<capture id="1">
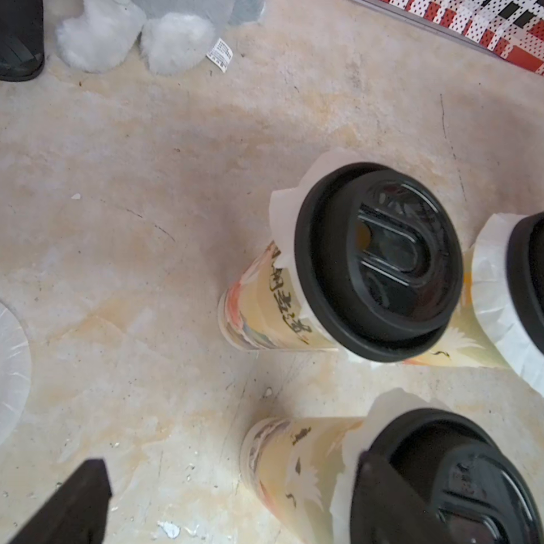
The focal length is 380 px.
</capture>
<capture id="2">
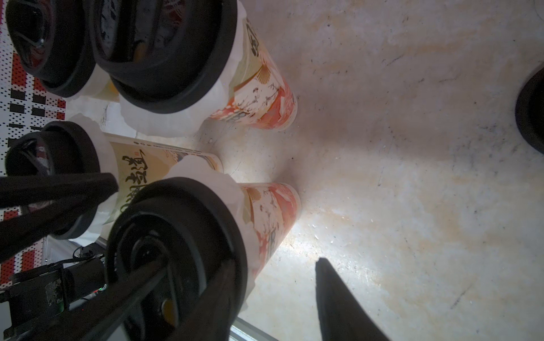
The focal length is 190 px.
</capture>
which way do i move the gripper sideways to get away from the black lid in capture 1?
Left
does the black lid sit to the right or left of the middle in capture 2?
Left
